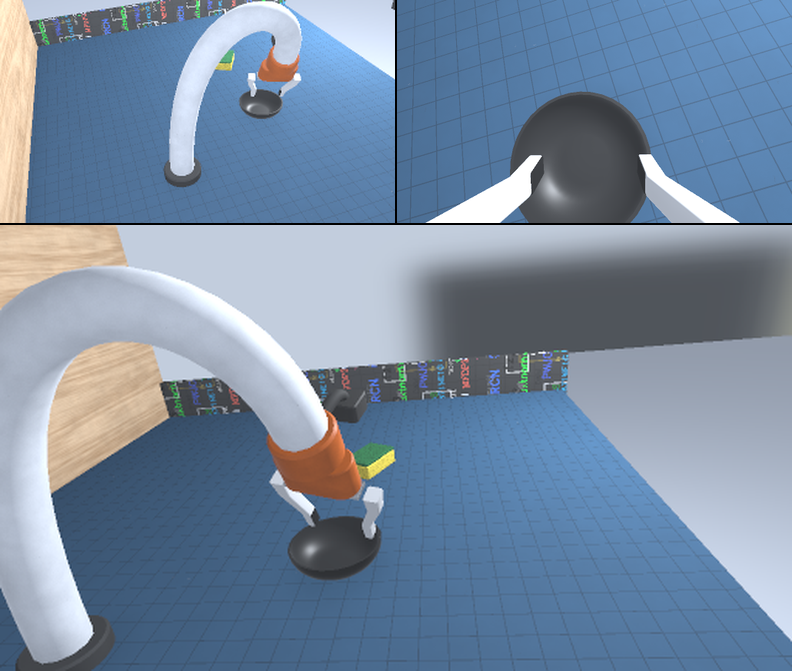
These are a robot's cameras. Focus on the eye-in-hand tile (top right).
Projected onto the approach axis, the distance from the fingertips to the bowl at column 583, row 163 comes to 5.2 centimetres.
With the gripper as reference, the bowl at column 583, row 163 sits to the left.
